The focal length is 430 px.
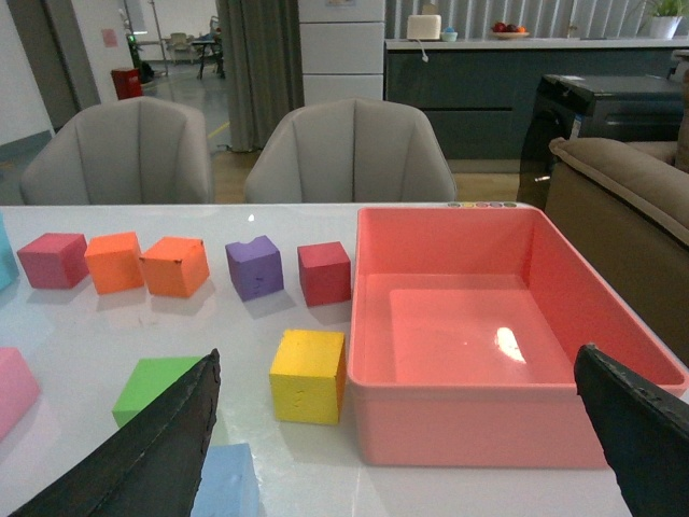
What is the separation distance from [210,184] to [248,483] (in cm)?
82.7

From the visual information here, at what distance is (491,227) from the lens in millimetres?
589

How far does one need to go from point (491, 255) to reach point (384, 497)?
375 millimetres

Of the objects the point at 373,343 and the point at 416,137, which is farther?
the point at 416,137

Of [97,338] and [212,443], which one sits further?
[97,338]

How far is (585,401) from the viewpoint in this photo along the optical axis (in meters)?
0.096

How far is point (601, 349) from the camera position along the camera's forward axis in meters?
0.411

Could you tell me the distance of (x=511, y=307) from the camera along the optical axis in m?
0.556

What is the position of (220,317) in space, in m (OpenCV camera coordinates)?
(-0.162, 0.069, 0.552)

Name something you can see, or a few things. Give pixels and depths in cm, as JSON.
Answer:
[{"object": "steel-blue block", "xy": [226, 483], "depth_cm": 28.6}]

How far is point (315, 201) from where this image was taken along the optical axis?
1.081m

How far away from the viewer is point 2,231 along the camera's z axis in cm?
60.2

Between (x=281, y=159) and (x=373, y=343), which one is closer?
(x=373, y=343)

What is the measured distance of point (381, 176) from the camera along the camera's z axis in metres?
1.050

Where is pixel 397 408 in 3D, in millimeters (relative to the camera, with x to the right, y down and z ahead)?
(39, 110, 323)

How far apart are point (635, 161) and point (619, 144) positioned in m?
0.181

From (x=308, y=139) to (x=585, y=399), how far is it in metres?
1.005

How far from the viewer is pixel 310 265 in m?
0.537
